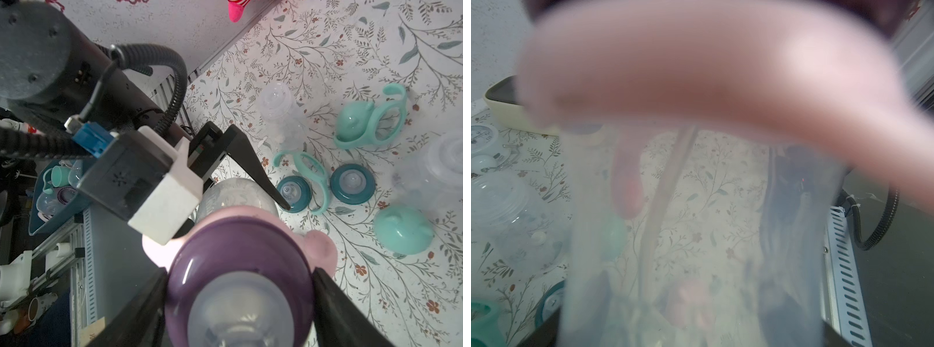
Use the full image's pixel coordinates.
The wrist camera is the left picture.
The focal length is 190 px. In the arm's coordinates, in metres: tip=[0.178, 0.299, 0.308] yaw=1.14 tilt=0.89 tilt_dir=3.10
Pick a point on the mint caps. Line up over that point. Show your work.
Mint caps: pixel (402, 226)
Where the gripper would land: (241, 280)
Gap right in the image ~ 0.127 m
Gap up in the image ~ 0.037 m
Image right, in the arm's axes = (cos(yaw), sin(yaw)) = (cos(1.14), sin(1.14)) = (0.418, 0.909)
Image up, in the arm's axes = (-sin(yaw), cos(yaw)) = (-0.909, 0.418)
Move = gap right * image right + gap up * image up = 0.127 * (0.418, 0.909) + 0.037 * (-0.909, 0.418) = (0.019, 0.131) m
Target = tip + move = (0.178, 0.299) + (0.019, 0.131) = (0.197, 0.430) m
Length of the move = sqrt(0.019**2 + 0.131**2) = 0.132 m
Lined up before moving (within 0.02 m)? 0.132 >= 0.02, so no
